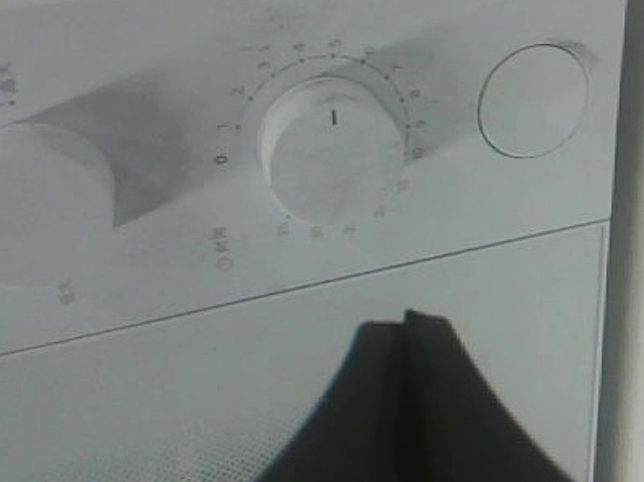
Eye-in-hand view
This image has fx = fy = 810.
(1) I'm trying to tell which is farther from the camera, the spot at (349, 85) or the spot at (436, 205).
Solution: the spot at (436, 205)
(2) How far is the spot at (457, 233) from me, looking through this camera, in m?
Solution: 0.250 metres
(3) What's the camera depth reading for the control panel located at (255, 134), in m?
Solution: 0.219 metres
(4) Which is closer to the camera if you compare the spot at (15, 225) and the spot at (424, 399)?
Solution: the spot at (424, 399)
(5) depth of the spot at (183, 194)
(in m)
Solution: 0.223 metres
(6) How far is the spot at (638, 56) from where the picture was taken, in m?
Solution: 0.254 metres
